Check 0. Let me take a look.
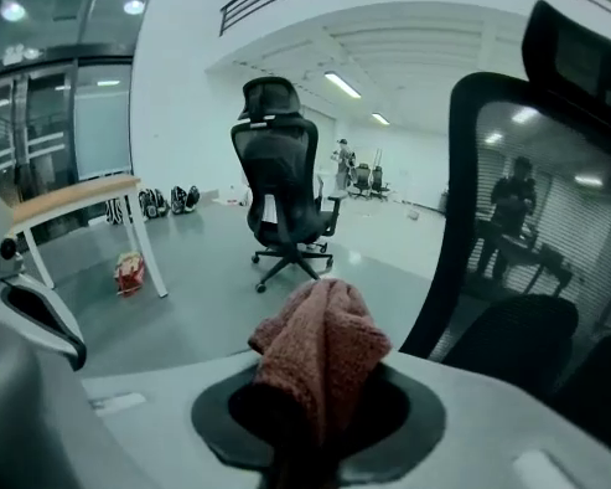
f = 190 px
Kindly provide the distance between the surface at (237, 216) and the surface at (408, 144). approximately 5.31 metres
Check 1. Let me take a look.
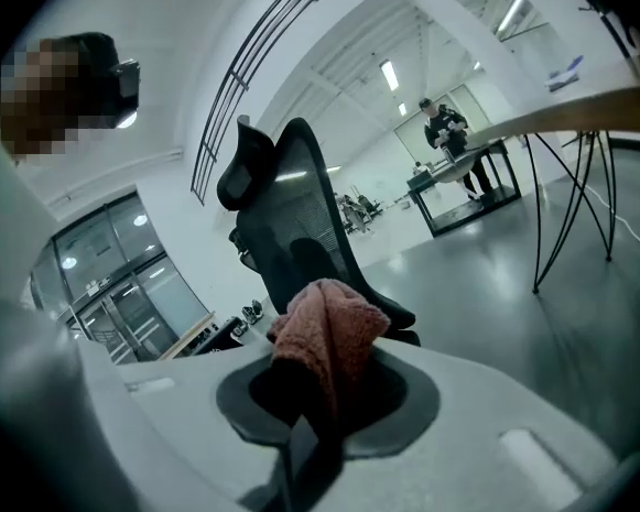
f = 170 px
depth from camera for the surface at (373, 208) approximately 6.31 metres
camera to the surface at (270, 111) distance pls approximately 1.66 metres
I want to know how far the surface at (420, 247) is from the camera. approximately 1.57 metres
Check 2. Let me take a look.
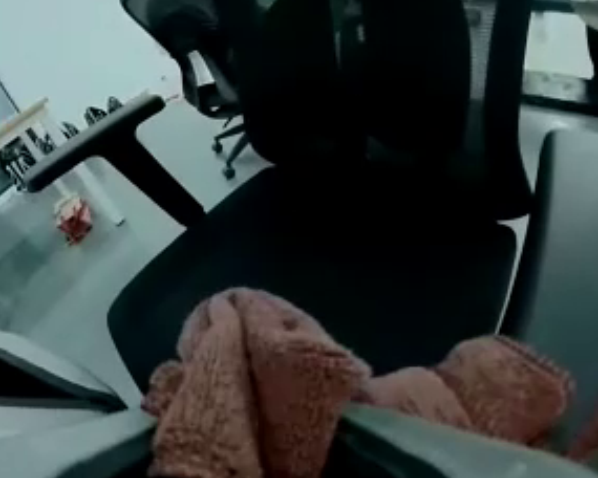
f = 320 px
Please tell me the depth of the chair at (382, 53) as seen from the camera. approximately 0.35 metres
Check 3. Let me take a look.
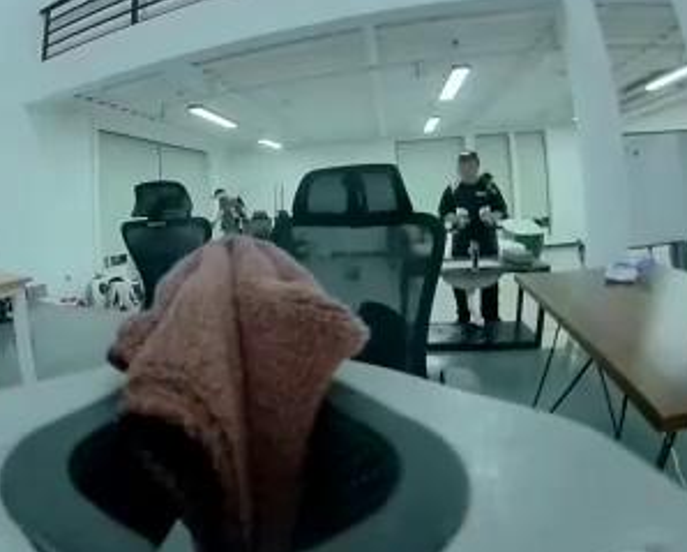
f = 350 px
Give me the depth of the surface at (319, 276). approximately 1.07 metres
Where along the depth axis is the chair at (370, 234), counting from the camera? approximately 1.04 metres
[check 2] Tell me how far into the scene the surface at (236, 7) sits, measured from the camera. approximately 0.43 metres
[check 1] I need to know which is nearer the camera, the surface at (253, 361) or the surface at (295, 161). the surface at (253, 361)
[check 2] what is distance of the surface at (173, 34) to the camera approximately 1.15 metres
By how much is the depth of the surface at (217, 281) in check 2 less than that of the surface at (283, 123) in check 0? 0.28 metres
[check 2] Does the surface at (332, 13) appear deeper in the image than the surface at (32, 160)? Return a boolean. false
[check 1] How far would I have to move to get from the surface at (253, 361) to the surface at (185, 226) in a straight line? approximately 4.65 metres
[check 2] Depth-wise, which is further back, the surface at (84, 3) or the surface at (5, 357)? the surface at (84, 3)
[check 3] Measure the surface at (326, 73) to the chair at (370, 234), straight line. approximately 3.11 metres
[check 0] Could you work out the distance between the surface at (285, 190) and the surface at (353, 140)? approximately 5.58 metres
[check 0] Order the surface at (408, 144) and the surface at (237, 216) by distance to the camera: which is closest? the surface at (237, 216)
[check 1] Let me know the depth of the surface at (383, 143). approximately 5.10 metres
